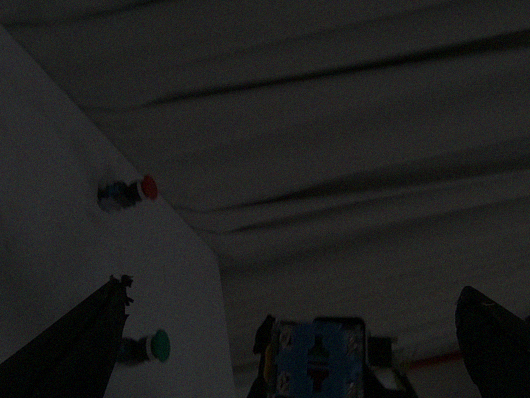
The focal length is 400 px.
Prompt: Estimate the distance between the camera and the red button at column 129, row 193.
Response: ~53.6 cm

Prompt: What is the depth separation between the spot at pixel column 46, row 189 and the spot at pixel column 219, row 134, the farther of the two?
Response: ~17.0 cm

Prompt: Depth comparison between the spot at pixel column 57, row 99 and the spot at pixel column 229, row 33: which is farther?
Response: the spot at pixel column 57, row 99

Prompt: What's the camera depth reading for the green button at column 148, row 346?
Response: ~45.7 cm

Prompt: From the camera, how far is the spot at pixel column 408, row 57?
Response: ~53.1 cm

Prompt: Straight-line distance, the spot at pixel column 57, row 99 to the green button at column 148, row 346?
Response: ~32.8 cm

